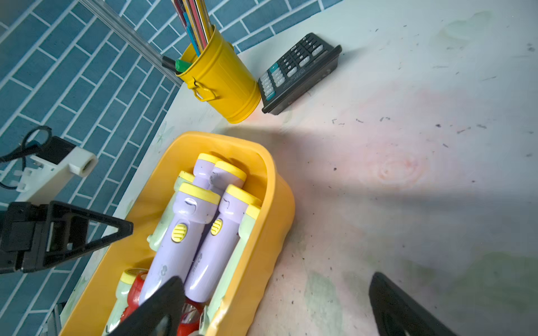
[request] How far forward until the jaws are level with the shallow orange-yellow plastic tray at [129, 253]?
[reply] 130 millimetres.
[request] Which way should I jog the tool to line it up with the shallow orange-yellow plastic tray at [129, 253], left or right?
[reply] Left.
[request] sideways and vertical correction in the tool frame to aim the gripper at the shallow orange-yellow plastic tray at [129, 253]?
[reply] 204 millimetres left / 128 millimetres down.
